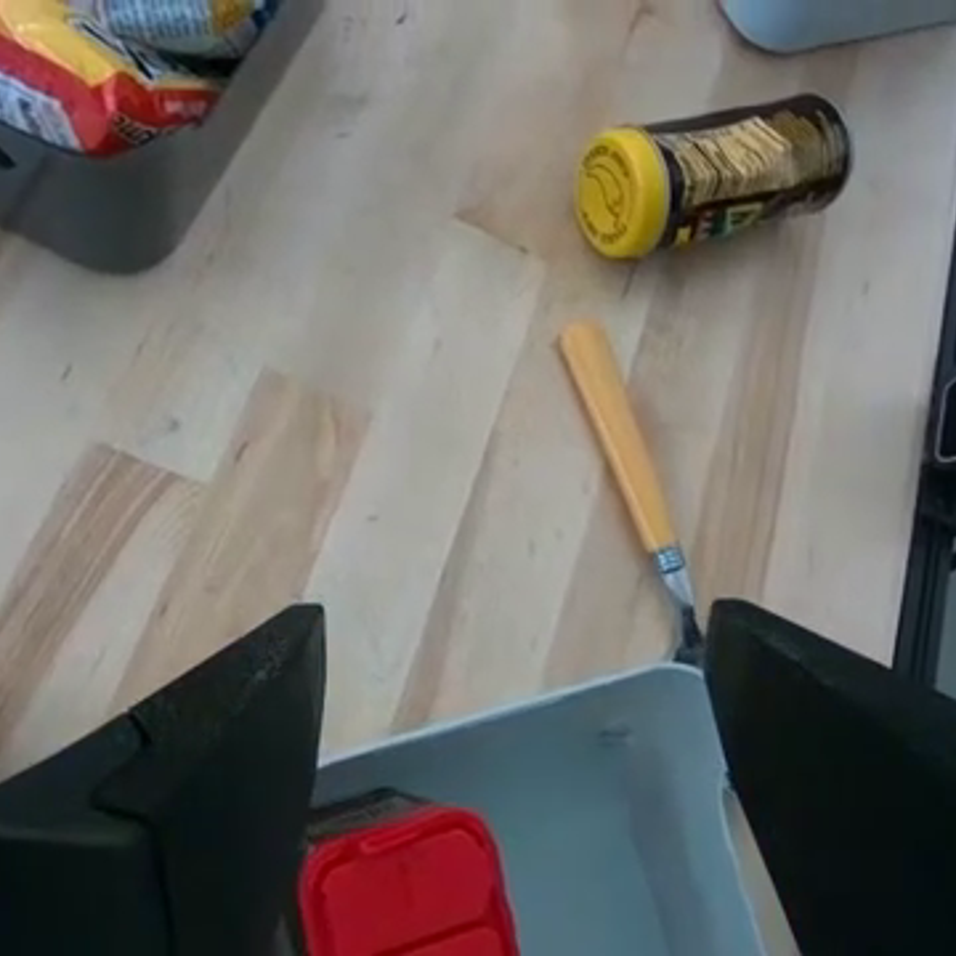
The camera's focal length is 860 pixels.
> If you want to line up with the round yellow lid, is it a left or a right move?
Right.
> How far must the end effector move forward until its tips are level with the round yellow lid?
25.0 cm.
